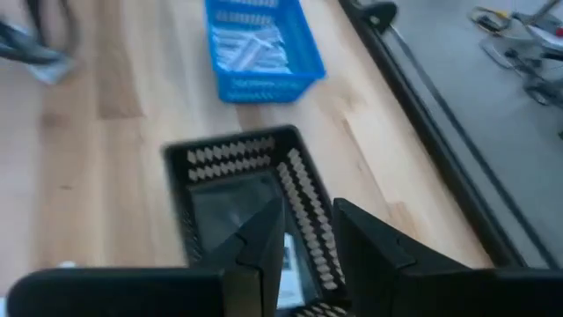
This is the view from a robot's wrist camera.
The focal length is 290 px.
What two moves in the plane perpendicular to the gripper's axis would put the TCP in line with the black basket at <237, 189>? left: 0.051 m; down: 0.063 m
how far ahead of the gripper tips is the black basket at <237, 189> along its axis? 0.141 m
